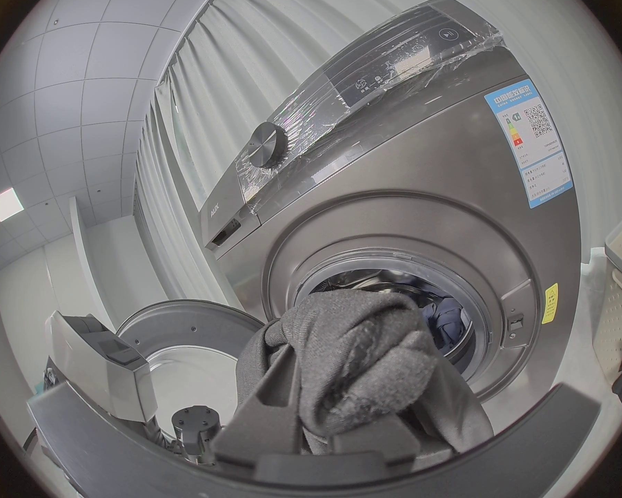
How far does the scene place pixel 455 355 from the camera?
24.2cm

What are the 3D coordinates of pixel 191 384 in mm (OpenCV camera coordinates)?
(-234, 270, 260)

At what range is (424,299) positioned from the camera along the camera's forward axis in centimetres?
47.6

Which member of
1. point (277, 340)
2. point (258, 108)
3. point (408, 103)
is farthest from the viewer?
point (258, 108)

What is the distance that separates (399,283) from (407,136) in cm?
42.4

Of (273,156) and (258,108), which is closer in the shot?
(273,156)

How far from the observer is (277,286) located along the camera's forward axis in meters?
0.321

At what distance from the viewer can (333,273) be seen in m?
0.237

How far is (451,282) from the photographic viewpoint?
0.161 meters

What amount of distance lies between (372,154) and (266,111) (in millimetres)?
839

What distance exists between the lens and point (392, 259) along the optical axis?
0.619ft

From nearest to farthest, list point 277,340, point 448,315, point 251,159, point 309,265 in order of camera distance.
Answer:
point 277,340 < point 251,159 < point 309,265 < point 448,315

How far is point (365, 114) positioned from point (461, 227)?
14.3 centimetres

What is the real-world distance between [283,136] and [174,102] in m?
1.812

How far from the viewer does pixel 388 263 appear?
19.2 cm

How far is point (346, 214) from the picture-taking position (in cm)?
20.4

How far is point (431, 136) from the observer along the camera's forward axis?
0.123 m

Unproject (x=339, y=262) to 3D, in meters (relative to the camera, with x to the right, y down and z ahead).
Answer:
(0.036, 0.018, 0.227)

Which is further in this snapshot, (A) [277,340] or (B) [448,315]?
(B) [448,315]

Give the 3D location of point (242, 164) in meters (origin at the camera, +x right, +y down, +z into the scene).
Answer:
(-0.105, -0.129, 0.248)

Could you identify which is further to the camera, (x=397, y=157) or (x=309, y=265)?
(x=309, y=265)

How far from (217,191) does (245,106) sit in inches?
31.03

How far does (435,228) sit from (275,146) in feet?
0.639
